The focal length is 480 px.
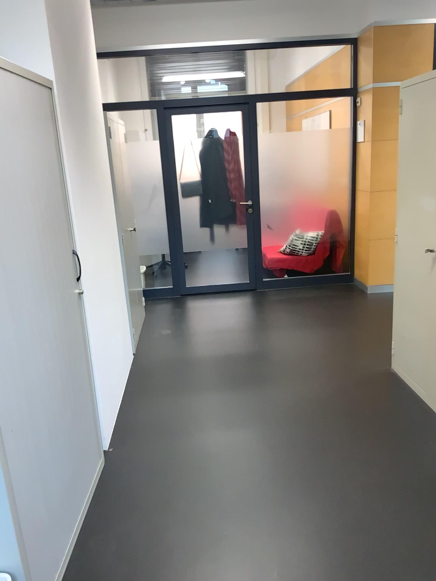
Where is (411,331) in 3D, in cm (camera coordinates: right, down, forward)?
(119, 29, 296)

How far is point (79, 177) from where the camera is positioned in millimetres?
2633

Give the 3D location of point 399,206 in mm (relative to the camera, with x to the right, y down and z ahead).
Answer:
(1161, -493, 3070)

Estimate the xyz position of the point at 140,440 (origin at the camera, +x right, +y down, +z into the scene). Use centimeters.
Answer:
(-43, 88, 273)

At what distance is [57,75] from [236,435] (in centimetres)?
217

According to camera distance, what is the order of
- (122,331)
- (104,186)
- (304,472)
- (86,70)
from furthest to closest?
1. (122,331)
2. (104,186)
3. (86,70)
4. (304,472)

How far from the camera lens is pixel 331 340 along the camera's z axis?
400 cm

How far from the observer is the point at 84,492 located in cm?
224

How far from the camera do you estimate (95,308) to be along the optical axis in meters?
2.69

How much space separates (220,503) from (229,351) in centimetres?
178

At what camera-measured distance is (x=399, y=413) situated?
2.82 metres

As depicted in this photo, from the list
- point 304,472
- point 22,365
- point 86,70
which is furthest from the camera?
point 86,70

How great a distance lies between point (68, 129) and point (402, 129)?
194 cm

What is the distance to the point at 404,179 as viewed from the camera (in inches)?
117

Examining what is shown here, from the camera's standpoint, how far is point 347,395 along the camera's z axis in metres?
3.09

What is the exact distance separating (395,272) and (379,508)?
5.31 ft

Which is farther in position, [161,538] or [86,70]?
[86,70]

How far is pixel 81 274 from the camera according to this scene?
236 cm

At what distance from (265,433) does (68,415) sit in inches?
45.8

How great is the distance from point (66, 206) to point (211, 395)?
5.34 ft

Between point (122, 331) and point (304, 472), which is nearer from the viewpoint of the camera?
point (304, 472)

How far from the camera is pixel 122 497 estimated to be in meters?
2.27

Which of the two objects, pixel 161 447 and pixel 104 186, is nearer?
pixel 161 447
